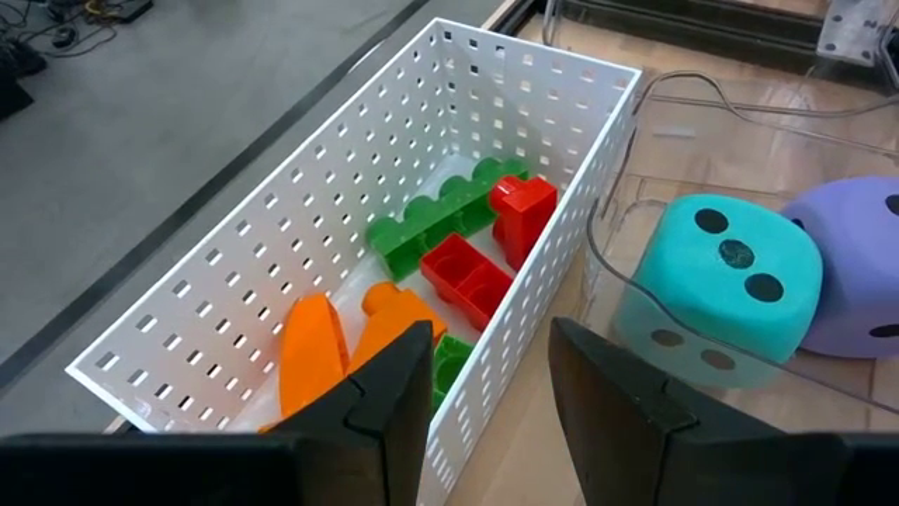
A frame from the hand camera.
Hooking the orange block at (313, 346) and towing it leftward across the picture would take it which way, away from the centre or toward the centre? Away from the centre.
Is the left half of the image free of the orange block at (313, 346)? No.
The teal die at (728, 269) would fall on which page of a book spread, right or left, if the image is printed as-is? Right.
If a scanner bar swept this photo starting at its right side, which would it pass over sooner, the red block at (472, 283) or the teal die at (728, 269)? The teal die.
